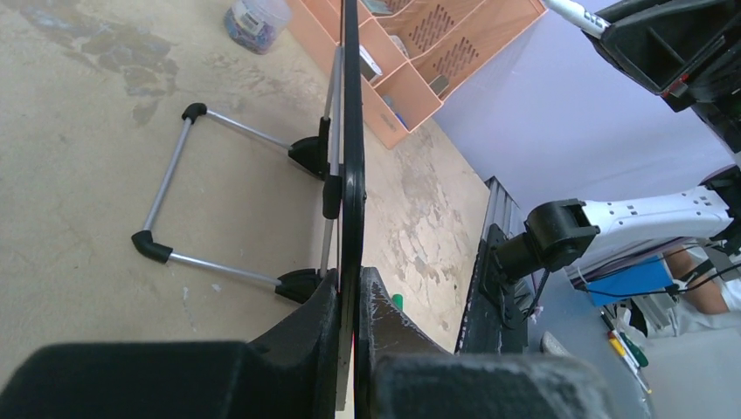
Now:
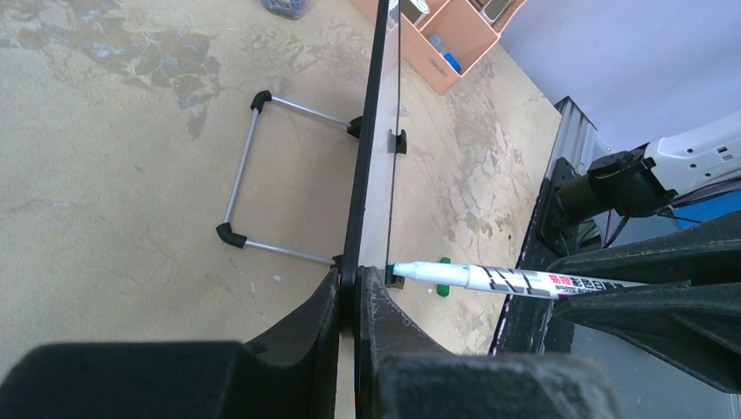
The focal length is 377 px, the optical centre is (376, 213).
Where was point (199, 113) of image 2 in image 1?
[148, 104]
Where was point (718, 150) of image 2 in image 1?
[628, 207]
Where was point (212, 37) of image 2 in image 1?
[174, 44]
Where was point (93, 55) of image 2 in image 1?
[33, 20]
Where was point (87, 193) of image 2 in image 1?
out of view
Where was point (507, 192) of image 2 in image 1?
[450, 245]
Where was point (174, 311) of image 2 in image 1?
[76, 305]
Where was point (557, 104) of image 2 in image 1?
[485, 181]
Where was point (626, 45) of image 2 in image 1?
[540, 135]
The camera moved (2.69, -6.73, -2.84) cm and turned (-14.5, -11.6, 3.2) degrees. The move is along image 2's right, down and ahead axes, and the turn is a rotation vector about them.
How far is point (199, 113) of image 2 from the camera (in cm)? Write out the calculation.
Same point in image 1: (148, 104)
Lens distortion: small
Corrected for the turn = (148, 104) rotated by (14.5, 11.6, -3.2) degrees = (217, 19)
Shift in y = 19 - 113 = -94 px
Pixels from centre = 19 - 213 = -194 px
Depth = (focal length * move down - pixels from centre * move ahead) / shift = (377 * (-6.73) - (-194) * (-2.84)) / (-94) = (-2537.21 - 550.96) / (-94) = -3088.17 / (-94) = 32.9 cm
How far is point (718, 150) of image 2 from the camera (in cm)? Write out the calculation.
Same point in image 1: (628, 207)
Lens distortion: small
Corrected for the turn = (628, 207) rotated by (14.5, 11.6, -3.2) degrees = (771, 78)
Shift in y = 78 - 150 = -72 px
Pixels from centre = 78 - 213 = -135 px
Depth = (focal length * move down - pixels from centre * move ahead) / shift = (377 * (-6.73) - (-135) * (-2.84)) / (-72) = (-2537.21 - 383.4) / (-72) = -2920.61 / (-72) = 40.6 cm
